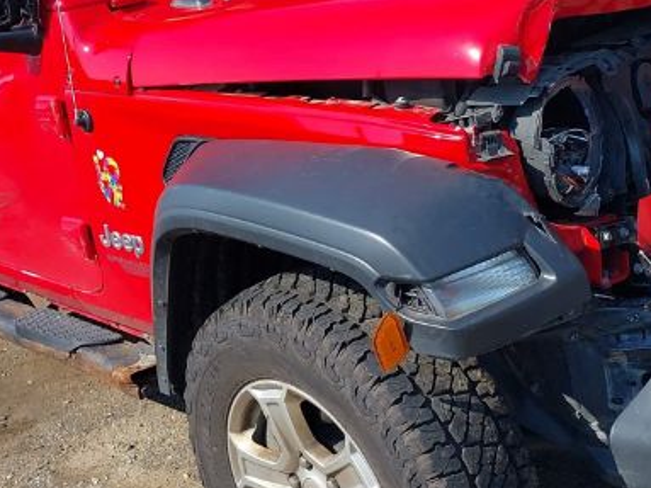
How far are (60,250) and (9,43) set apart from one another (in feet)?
2.24

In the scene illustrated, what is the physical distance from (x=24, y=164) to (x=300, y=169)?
4.39 ft

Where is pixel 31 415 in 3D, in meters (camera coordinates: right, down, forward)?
(-1.09, 0.63, 4.42)

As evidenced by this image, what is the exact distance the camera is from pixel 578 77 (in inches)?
95.1

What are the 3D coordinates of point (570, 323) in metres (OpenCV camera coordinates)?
(0.49, 0.16, 2.36)

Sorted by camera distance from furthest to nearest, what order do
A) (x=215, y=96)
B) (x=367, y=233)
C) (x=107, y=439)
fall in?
(x=107, y=439) → (x=215, y=96) → (x=367, y=233)

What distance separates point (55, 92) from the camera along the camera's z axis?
3.27 meters

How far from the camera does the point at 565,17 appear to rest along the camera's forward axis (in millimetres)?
2396

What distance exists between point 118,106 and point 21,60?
1.55 ft

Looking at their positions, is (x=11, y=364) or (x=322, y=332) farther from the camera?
(x=11, y=364)

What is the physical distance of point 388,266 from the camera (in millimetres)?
2179

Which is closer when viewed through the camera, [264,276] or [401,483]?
[401,483]

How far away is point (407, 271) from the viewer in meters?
2.16

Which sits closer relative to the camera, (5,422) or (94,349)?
(94,349)

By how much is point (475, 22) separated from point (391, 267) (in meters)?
0.52

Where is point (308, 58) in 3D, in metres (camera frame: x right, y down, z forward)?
(-0.04, -0.41, 2.56)

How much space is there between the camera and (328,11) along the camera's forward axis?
2612 mm

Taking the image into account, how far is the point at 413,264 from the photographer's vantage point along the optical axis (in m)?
2.15

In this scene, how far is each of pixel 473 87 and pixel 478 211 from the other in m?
0.31

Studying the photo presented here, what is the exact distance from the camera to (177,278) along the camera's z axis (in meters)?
2.92

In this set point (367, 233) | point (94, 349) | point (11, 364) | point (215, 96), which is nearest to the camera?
point (367, 233)

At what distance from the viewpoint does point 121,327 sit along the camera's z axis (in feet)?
11.5

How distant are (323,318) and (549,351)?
0.47 meters
